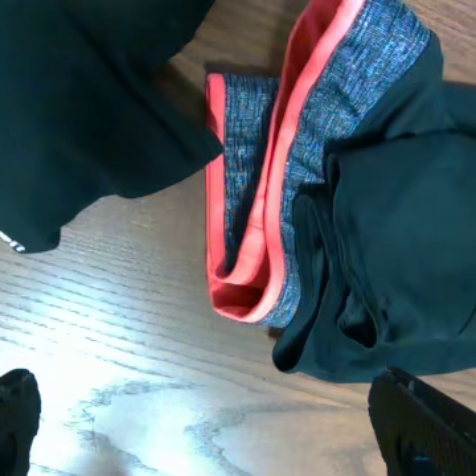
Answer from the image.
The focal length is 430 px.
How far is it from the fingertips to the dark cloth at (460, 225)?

0.271m in a straight line.

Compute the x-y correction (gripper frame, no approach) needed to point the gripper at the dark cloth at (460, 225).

Shift 0.177m right and 0.050m down.

